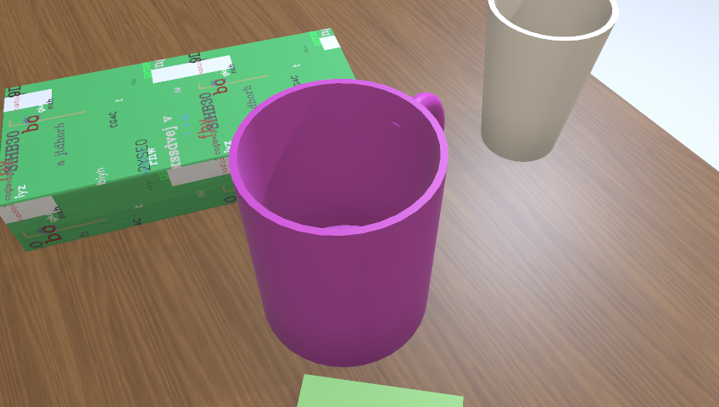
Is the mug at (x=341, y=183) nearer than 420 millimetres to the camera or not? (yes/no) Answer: yes
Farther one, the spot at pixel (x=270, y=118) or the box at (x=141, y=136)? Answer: the box at (x=141, y=136)
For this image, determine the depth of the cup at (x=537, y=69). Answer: 312 millimetres
